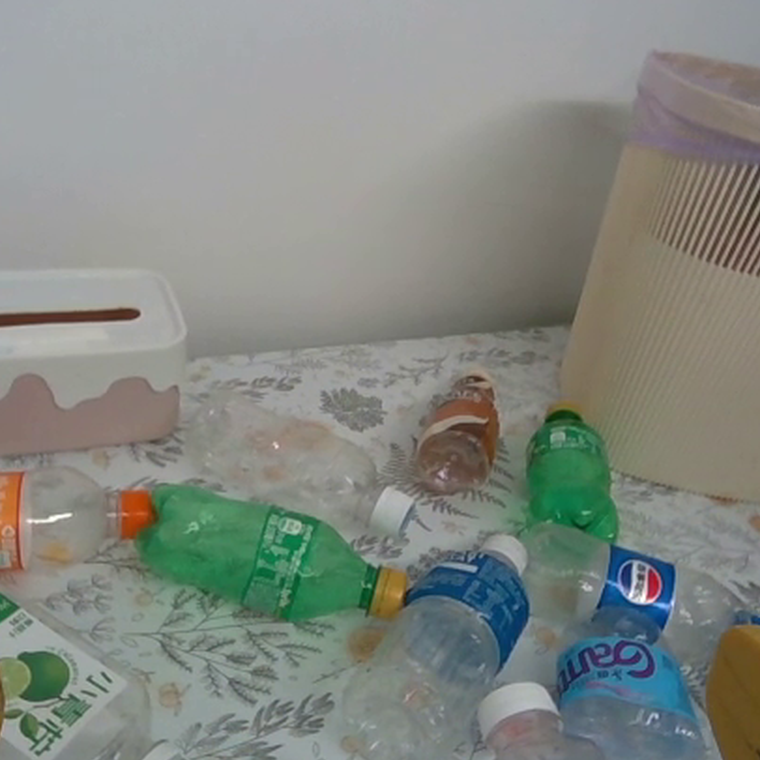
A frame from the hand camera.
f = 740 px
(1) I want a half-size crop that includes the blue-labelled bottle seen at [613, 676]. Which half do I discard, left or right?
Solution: Left
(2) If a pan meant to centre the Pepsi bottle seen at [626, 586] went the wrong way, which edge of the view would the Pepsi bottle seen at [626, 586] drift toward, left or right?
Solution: Right
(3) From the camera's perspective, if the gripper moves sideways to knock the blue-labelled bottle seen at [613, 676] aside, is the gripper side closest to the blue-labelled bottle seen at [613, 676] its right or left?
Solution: Right
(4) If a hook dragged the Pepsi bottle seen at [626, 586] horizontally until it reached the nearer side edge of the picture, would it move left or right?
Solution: Right
